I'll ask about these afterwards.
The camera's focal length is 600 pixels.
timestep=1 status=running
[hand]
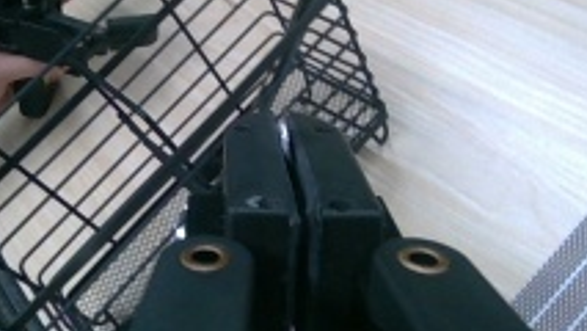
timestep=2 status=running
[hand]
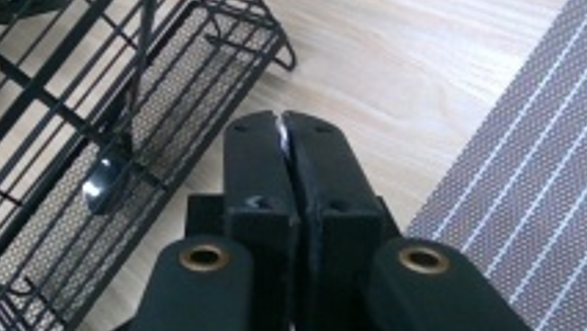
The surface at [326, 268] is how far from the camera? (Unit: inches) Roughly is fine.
About 3 inches from the camera.
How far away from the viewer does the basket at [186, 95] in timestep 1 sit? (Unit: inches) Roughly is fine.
About 17 inches from the camera.
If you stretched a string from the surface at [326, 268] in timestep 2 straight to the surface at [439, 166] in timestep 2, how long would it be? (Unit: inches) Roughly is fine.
That's roughly 8 inches.
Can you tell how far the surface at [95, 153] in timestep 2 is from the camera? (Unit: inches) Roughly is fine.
15 inches, roughly.
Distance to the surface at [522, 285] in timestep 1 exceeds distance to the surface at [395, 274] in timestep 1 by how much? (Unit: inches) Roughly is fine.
By about 9 inches.
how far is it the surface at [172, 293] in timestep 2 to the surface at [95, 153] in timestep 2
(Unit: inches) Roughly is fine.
Estimated: 13 inches.
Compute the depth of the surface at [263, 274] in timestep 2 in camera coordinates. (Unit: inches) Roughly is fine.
I'd estimate 3 inches.
